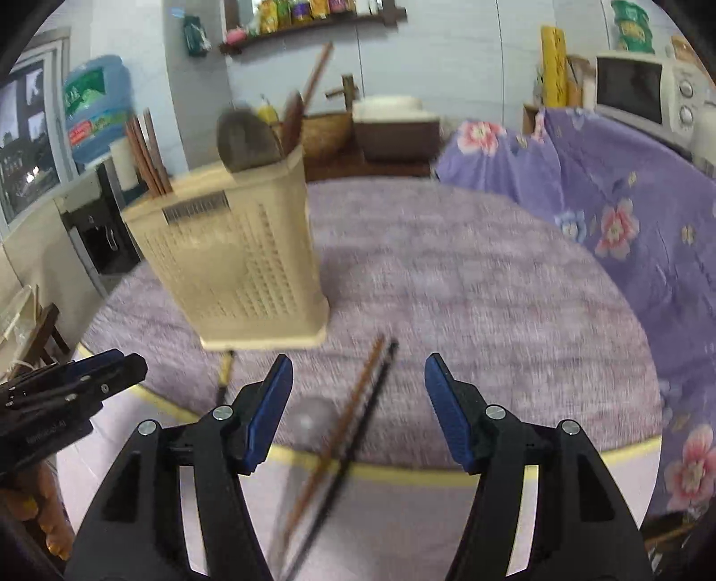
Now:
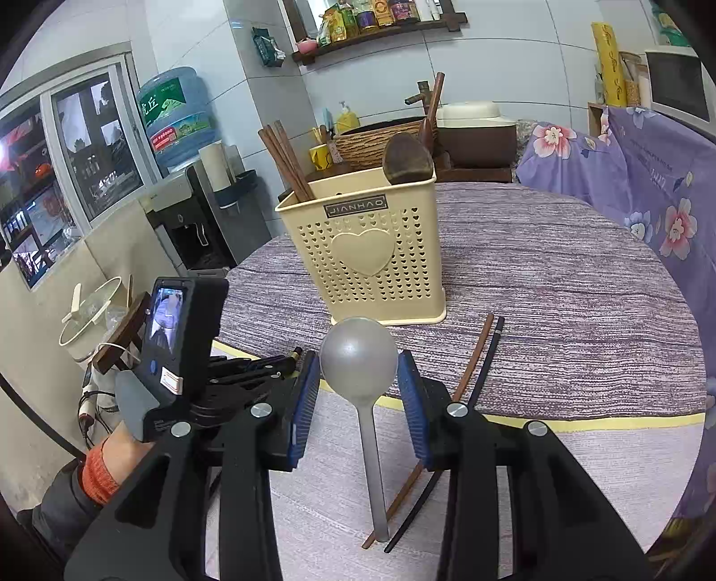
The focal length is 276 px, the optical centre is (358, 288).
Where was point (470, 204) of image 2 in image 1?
[374, 202]
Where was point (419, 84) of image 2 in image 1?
[344, 78]
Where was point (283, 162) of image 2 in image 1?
[143, 159]
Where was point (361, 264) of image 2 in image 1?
[211, 275]
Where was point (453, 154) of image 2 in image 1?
[367, 151]
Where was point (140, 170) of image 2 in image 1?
[57, 167]
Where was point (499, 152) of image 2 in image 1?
[418, 148]
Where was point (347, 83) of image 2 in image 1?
[270, 77]
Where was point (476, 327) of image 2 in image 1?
[362, 352]
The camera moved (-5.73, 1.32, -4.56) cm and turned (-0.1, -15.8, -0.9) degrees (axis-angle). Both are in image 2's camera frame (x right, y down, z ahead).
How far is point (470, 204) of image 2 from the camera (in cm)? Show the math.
In image 1: (374, 202)
Lens distortion: too large to triangulate
Estimated depth ≈ 48.5 cm
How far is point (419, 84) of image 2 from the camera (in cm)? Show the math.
In image 1: (344, 78)
Lens distortion: too large to triangulate
Estimated depth ≈ 84.0 cm
